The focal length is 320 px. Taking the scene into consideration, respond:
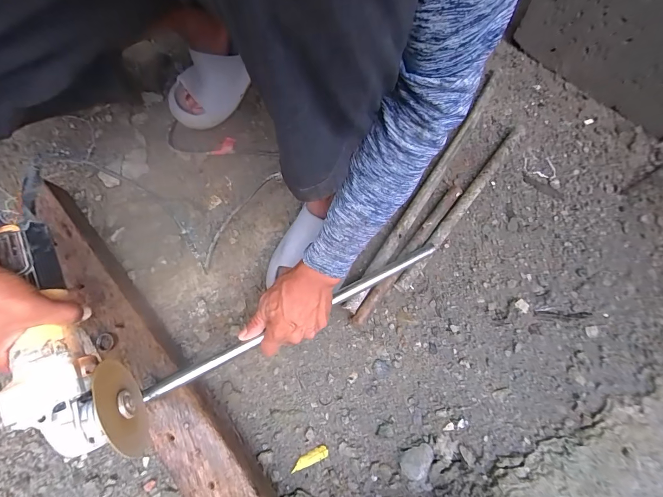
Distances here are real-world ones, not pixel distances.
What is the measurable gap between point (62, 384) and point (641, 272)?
0.80 meters

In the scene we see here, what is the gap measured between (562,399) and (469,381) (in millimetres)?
133

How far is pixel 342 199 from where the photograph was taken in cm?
35.7

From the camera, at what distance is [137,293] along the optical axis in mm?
519

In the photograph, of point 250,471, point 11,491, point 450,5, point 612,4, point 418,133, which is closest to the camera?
point 450,5

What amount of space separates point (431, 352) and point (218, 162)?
1.614ft

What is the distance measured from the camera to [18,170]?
59.1 centimetres

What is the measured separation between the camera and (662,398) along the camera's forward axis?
453 millimetres

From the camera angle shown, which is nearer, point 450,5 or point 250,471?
point 450,5

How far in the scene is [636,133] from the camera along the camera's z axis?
0.57m

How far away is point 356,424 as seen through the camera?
0.47 meters

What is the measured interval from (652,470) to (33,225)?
2.749ft

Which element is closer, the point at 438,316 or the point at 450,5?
the point at 450,5

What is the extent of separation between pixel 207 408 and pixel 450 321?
37.9 cm

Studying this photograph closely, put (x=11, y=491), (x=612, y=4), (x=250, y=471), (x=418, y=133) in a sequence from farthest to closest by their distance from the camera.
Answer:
(x=612, y=4) → (x=11, y=491) → (x=250, y=471) → (x=418, y=133)

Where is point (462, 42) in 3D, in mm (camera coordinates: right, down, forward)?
(94, -147, 229)

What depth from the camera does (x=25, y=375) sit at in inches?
12.28

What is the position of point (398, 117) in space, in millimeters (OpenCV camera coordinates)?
(62, -119, 293)

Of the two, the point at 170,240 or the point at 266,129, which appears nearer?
the point at 170,240

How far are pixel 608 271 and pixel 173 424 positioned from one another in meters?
0.70

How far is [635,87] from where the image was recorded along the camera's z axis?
548mm

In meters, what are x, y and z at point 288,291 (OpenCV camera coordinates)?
(-0.055, 0.056, 0.412)

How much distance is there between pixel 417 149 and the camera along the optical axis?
0.30 metres
